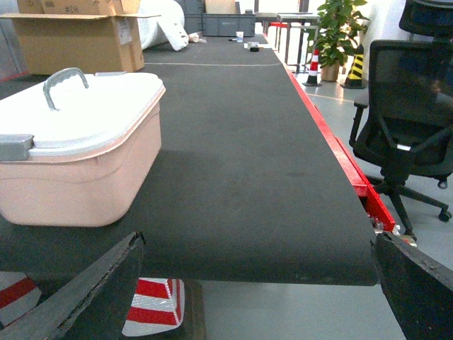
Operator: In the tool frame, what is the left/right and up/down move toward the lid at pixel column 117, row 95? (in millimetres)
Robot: 202 millimetres to the left, 49 millimetres down
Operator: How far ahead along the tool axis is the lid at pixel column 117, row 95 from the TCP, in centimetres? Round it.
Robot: 40 centimetres
